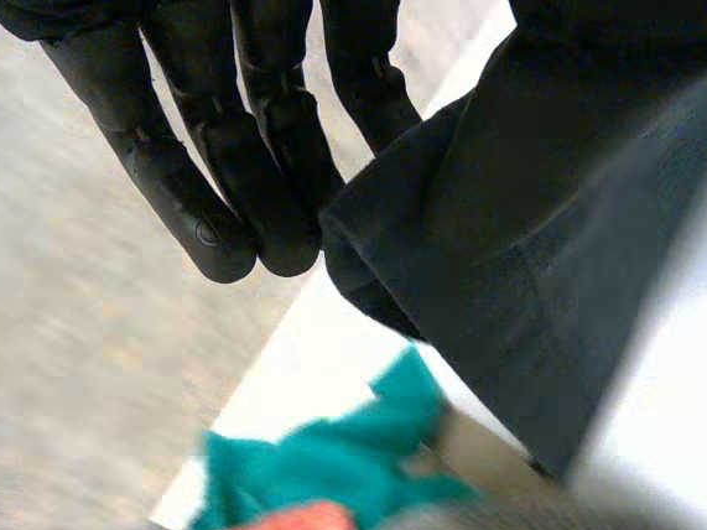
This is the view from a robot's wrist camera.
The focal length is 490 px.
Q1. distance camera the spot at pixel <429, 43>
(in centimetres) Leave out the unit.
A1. 68.3

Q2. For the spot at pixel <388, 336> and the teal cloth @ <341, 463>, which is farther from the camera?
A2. spot at pixel <388, 336>

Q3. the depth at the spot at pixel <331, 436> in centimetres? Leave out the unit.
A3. 28.2

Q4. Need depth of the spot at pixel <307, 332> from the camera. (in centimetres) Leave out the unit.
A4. 55.3

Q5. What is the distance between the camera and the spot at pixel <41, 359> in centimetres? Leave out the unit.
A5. 50.7

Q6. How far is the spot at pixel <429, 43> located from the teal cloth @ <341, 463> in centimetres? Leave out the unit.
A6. 60.0

